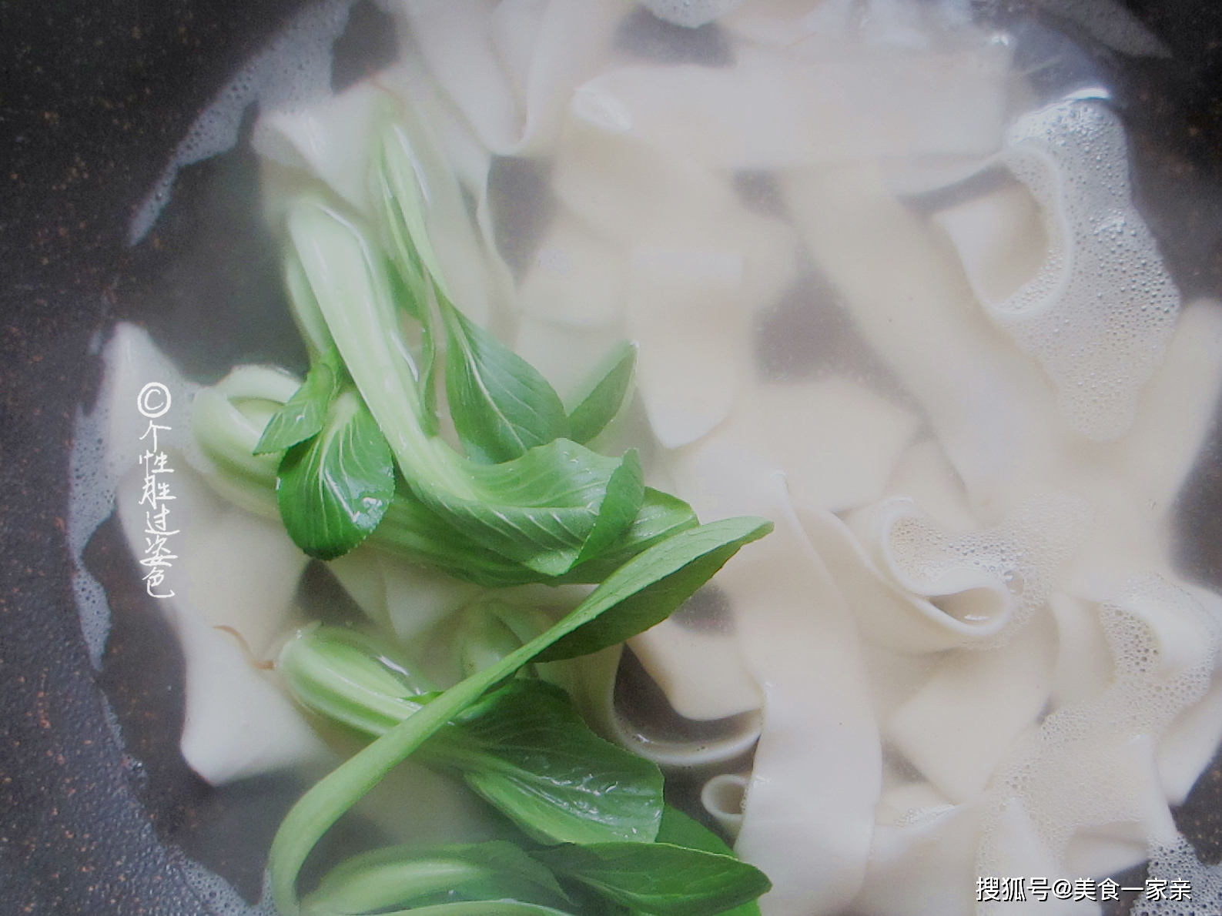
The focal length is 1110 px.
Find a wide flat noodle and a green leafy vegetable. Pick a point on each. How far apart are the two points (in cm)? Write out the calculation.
Wide flat noodle: pixel (813, 104), depth ≈ 29.8 cm
Green leafy vegetable: pixel (489, 741), depth ≈ 25.1 cm
Gap in the image plane ≈ 18.0 cm
Depth gap = 29.8 − 25.1 = 4.7 cm
Distance = √(gap in the image plane² + depth gap²) = √(18.0² + 4.7²) = 18.6 cm
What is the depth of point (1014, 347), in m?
0.289
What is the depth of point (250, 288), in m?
0.302
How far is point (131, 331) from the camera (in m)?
0.311
